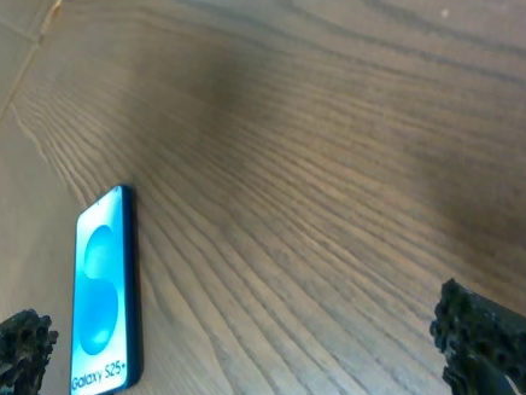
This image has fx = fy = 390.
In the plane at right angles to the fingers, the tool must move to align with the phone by 83 mm to the left and 148 mm down.
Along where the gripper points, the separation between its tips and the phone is 125 mm.
